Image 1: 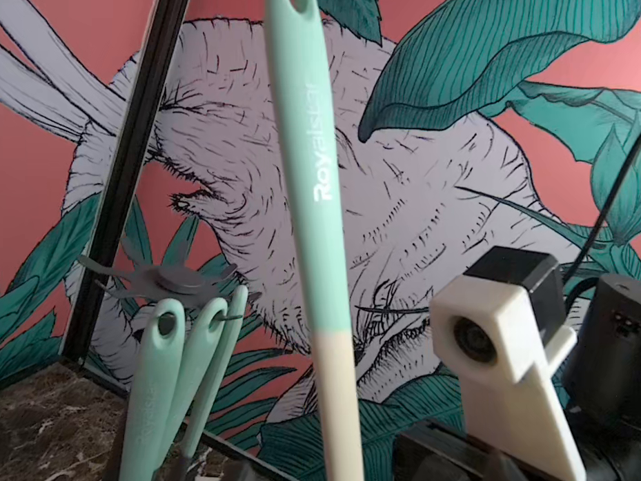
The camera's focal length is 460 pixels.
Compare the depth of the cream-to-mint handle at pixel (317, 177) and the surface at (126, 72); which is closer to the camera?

The cream-to-mint handle at pixel (317, 177).

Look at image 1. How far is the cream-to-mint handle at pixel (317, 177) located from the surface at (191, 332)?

Approximately 19.9 centimetres.

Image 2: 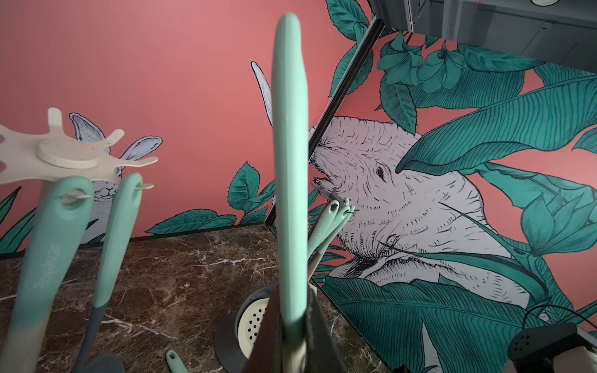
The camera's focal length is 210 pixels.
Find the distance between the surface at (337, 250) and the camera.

About 88.0 centimetres.

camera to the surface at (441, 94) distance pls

Its depth is about 70.2 centimetres.

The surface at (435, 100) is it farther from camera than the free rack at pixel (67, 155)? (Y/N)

Y

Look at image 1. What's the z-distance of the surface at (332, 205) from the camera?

8.6 centimetres from the camera.

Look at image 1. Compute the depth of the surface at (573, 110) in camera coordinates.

Approximately 61.7 centimetres.

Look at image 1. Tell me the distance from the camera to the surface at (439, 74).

It's roughly 66.3 centimetres from the lens.

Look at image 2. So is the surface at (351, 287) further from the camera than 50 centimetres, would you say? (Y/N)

Y

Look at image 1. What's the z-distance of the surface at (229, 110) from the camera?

Somewhere near 77.5 centimetres.

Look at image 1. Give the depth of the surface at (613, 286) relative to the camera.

Maybe 22.2 centimetres.

